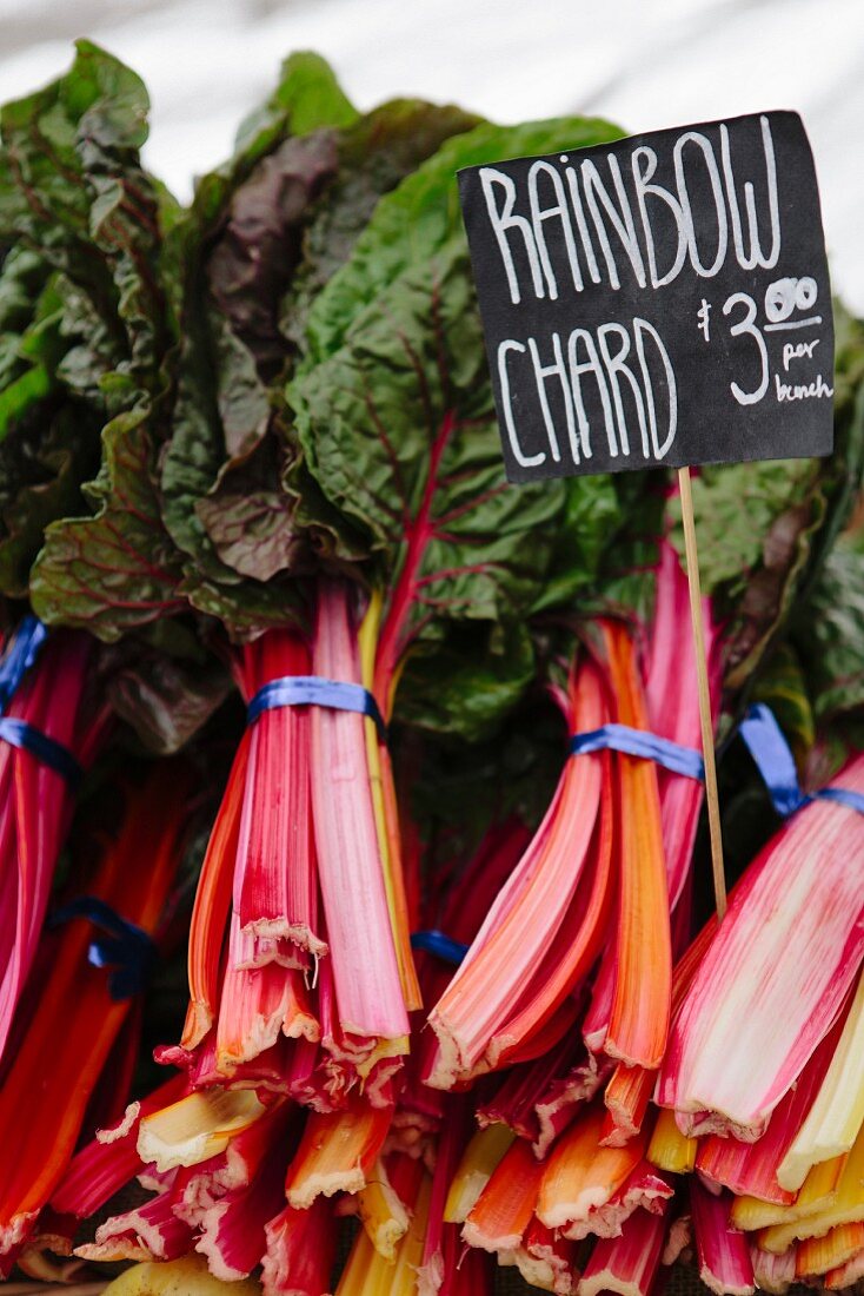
Depth of the rainbow chard bunch seen at 340,564 from the viewer? -> 0.71 m.
How far away does the orange chard stalk seen at 639,881 sit from the point where this was shot? -> 0.65 m.
Estimate depth: the chalkboard sign seen at 656,298. -> 0.62 m.
